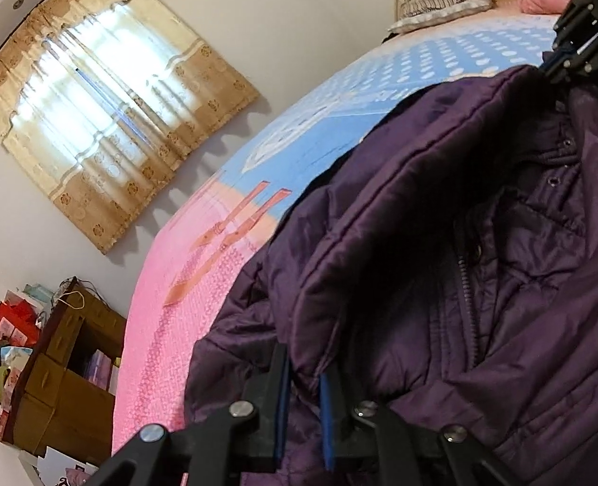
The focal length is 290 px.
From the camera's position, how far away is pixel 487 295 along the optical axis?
130 millimetres

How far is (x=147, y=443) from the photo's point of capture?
53 millimetres

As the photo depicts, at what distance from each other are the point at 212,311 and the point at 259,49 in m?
1.89

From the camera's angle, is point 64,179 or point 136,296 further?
point 64,179

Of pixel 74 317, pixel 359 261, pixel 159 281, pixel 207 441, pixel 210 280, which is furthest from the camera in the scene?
pixel 74 317

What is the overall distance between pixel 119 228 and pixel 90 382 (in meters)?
0.95

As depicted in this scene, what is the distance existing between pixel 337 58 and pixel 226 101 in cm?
85.5

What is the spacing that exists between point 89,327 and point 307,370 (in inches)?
73.26

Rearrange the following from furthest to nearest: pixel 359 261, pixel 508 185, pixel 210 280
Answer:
pixel 210 280
pixel 508 185
pixel 359 261

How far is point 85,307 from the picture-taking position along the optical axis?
1.45 m

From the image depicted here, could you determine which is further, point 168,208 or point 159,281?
point 168,208

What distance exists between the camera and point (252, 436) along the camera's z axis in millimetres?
63

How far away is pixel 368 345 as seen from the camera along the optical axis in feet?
0.42

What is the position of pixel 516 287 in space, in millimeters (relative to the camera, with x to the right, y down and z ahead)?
(120, 20, 127)

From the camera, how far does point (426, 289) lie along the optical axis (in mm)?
138

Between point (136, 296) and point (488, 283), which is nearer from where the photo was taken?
point (488, 283)

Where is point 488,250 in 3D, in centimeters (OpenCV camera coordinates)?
(10.5, 0.1, 13.7)

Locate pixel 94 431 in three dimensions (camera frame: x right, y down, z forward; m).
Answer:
(-0.918, 0.787, 0.845)

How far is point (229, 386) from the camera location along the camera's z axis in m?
0.14

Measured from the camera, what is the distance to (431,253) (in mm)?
144

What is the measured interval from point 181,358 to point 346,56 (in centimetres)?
218.6

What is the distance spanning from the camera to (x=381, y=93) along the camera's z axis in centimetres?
53.1

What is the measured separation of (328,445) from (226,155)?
1880 mm
